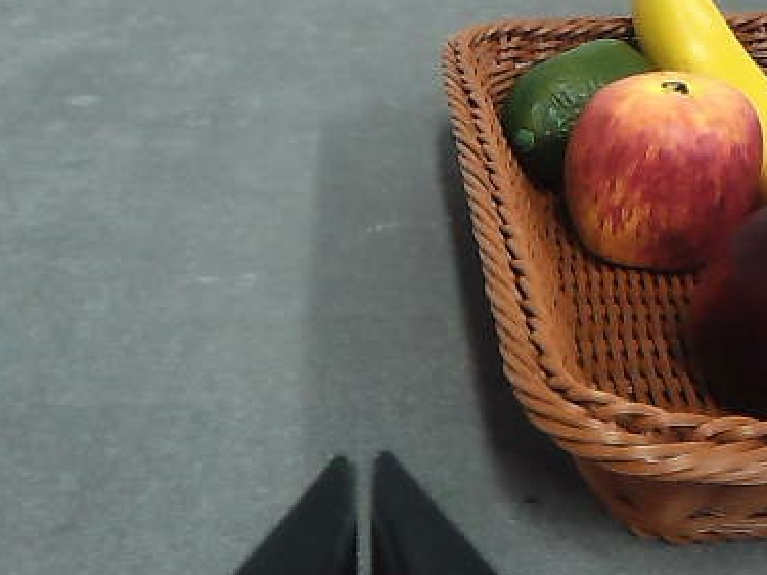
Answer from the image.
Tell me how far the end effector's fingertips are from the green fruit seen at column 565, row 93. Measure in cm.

About 29.0 centimeters

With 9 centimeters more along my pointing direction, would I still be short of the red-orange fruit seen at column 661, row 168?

Yes

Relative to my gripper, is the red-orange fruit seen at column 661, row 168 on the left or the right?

Right

